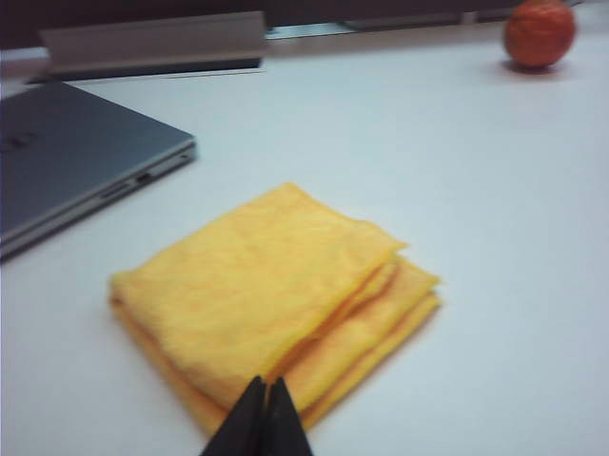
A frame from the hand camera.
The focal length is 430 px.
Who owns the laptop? Can't tell from the photo.
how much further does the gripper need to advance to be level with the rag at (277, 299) ~12.4 centimetres
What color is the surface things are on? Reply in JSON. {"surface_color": "white"}
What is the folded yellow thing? A folded cloth.
